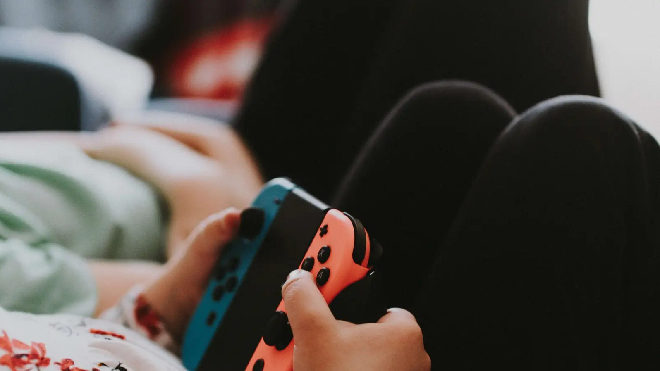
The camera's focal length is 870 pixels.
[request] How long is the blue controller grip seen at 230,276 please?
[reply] 0.098 m.
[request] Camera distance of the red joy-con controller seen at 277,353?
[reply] 0.349 m.
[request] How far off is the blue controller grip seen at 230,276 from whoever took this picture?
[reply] 0.408 m.
